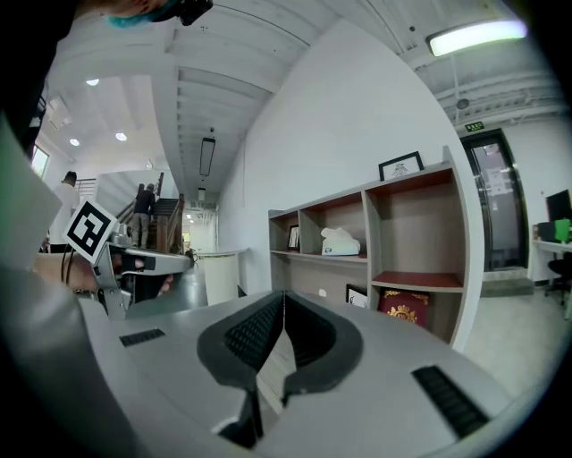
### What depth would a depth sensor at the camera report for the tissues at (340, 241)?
457 mm

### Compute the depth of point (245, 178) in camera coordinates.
1671 mm

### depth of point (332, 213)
609 mm

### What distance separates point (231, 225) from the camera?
2316 mm

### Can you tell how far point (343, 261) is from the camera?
542 mm

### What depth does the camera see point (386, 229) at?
407 mm

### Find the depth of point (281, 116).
973 mm

